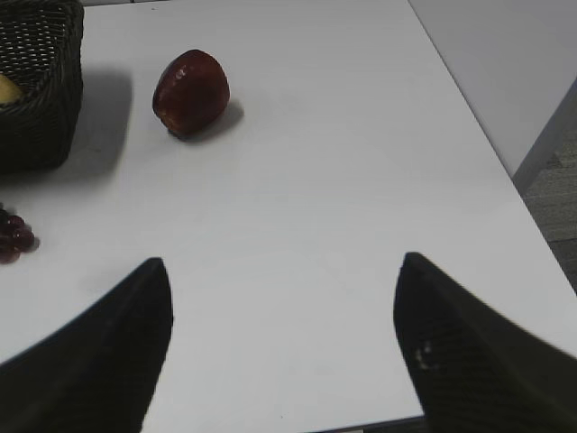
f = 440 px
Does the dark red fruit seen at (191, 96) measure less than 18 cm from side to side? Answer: Yes.
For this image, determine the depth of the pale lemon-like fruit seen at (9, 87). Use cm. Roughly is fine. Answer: Around 45 cm.
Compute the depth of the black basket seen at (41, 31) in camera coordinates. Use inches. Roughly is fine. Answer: Around 20 in.
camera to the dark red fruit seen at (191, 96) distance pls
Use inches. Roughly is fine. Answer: Around 18 in.
